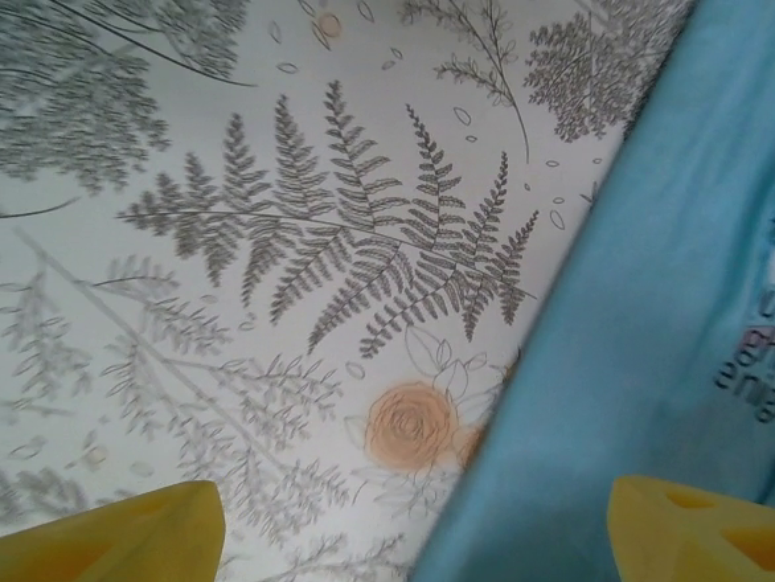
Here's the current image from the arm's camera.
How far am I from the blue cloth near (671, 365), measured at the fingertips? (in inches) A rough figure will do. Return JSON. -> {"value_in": 7}
